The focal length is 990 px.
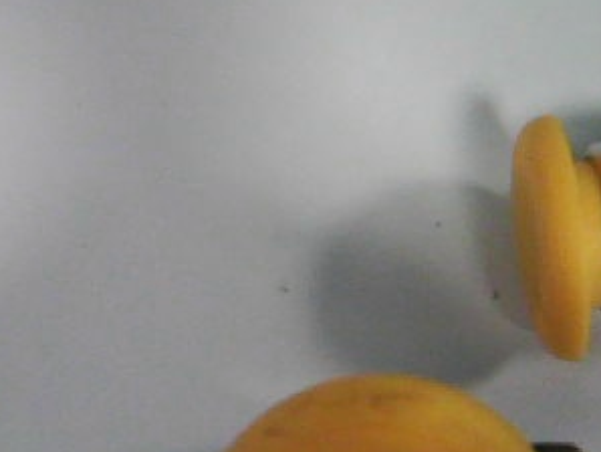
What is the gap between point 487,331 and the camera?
0.169 metres

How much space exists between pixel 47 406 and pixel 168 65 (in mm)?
66

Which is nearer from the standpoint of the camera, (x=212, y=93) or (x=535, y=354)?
(x=535, y=354)

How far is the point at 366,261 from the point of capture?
0.176 metres

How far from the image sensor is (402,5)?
0.185 meters

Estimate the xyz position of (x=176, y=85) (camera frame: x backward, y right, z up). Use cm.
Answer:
(-19.0, -2.3, 2.7)

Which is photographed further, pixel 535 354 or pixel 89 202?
pixel 89 202

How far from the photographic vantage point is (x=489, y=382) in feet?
0.550

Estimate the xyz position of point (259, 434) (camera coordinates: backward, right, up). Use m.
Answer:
(-0.088, -0.004, -0.018)

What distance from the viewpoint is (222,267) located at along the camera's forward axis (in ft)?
0.593

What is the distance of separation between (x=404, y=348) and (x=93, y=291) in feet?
0.188

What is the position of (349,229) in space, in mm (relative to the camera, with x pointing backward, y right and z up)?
(-178, 9, -1)

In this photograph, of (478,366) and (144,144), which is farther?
(144,144)

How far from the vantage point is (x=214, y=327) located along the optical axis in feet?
0.586

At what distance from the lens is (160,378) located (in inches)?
7.02

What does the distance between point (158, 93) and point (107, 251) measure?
3.1 cm

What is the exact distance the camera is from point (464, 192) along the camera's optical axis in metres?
0.175

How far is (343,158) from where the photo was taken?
0.181 metres

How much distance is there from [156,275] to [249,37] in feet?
0.158

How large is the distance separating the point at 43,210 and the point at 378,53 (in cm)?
6.9
